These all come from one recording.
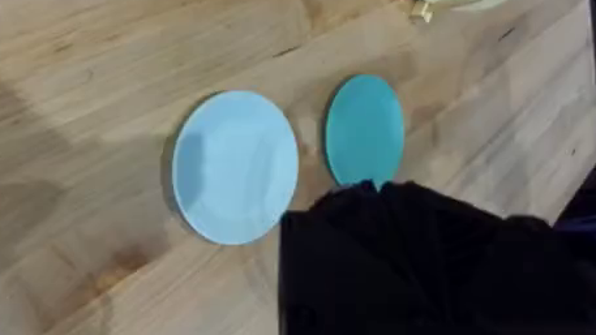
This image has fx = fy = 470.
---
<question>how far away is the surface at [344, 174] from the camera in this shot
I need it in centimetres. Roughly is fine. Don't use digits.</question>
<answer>Forty-three centimetres</answer>
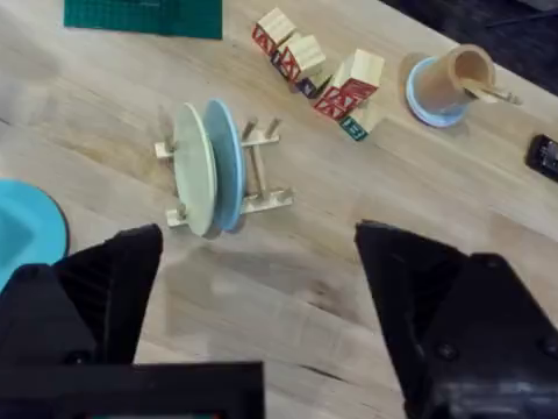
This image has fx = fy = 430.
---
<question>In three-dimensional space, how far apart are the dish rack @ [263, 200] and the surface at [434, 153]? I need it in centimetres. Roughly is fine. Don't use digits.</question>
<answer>Twenty-two centimetres</answer>
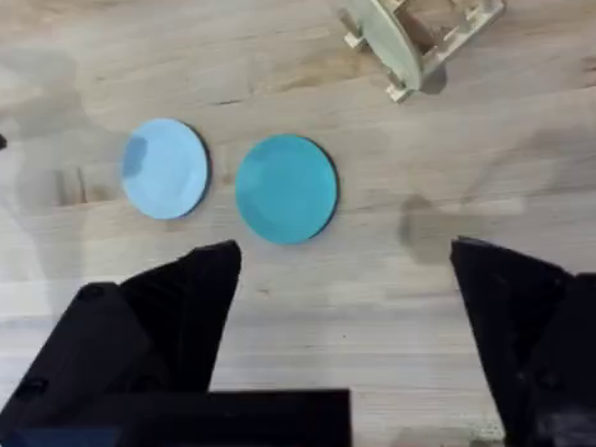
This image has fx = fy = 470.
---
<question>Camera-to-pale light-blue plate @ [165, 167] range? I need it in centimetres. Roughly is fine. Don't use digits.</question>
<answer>Fifty-five centimetres</answer>
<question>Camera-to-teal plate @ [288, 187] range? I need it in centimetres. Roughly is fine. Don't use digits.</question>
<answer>Forty-nine centimetres</answer>
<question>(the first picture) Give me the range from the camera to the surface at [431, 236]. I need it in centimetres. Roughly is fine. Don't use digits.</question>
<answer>Sixteen centimetres</answer>
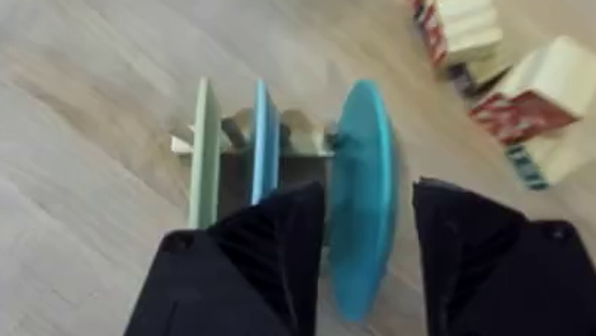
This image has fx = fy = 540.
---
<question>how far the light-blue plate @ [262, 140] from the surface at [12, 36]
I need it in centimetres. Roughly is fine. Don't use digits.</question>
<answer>Twenty centimetres</answer>
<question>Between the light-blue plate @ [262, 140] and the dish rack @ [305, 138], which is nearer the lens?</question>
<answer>The light-blue plate</answer>
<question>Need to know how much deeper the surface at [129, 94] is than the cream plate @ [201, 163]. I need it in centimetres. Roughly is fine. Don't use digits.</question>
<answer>Ten centimetres</answer>
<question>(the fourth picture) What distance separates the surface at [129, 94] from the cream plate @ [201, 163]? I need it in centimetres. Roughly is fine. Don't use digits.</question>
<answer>Thirteen centimetres</answer>
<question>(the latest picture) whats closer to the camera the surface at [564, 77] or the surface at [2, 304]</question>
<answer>The surface at [564, 77]</answer>
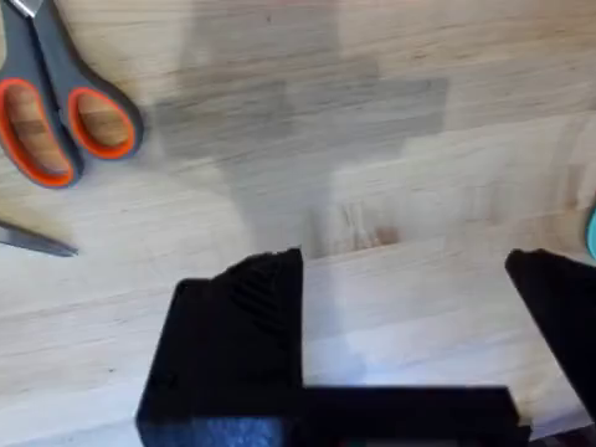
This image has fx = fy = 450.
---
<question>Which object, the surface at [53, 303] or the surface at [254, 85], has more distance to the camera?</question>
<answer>The surface at [53, 303]</answer>
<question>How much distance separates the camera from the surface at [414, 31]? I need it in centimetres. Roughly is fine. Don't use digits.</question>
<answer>Twenty-nine centimetres</answer>
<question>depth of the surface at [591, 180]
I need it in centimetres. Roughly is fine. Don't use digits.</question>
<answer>Thirty-eight centimetres</answer>
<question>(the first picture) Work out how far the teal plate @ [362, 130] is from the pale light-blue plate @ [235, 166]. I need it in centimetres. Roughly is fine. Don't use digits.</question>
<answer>Fifteen centimetres</answer>
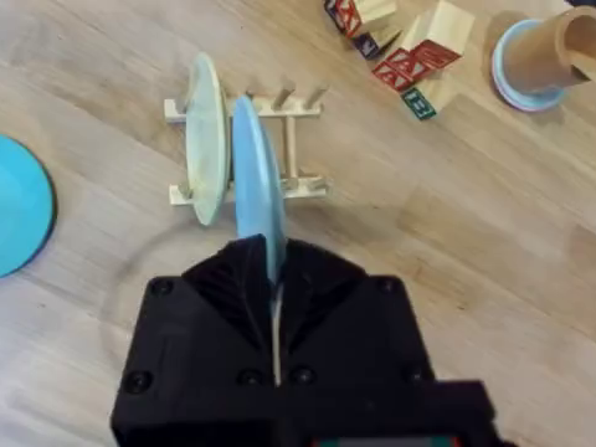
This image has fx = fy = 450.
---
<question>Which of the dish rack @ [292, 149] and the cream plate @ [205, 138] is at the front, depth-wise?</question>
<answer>The cream plate</answer>
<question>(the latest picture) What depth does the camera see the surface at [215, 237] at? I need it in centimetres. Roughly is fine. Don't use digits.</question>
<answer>Thirty-seven centimetres</answer>
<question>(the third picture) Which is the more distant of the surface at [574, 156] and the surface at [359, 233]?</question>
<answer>The surface at [359, 233]</answer>
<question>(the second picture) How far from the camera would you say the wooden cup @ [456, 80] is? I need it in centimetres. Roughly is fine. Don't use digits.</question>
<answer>Forty-four centimetres</answer>
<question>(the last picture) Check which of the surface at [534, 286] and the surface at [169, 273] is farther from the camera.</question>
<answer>The surface at [534, 286]</answer>
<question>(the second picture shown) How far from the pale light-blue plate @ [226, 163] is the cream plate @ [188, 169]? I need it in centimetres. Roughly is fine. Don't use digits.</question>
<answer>Four centimetres</answer>
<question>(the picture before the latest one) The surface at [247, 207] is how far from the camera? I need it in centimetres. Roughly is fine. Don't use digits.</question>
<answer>Thirty-three centimetres</answer>
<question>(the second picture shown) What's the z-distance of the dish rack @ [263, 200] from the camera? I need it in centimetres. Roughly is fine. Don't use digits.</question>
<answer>Forty-three centimetres</answer>
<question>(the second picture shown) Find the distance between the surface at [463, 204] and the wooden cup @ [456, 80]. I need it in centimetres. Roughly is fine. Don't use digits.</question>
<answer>Fourteen centimetres</answer>
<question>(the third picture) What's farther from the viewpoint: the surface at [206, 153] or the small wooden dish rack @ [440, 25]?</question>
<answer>The surface at [206, 153]</answer>
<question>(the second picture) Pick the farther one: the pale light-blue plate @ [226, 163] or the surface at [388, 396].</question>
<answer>The surface at [388, 396]</answer>
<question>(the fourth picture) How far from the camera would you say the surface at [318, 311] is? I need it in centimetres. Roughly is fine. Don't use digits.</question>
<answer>Thirty-two centimetres</answer>
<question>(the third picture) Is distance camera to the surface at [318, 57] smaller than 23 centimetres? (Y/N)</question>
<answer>N</answer>
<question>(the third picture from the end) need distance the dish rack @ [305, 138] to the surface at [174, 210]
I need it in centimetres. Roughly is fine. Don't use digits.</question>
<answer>Nine centimetres</answer>
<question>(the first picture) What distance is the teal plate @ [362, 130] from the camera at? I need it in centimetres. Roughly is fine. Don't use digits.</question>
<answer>Forty-five centimetres</answer>
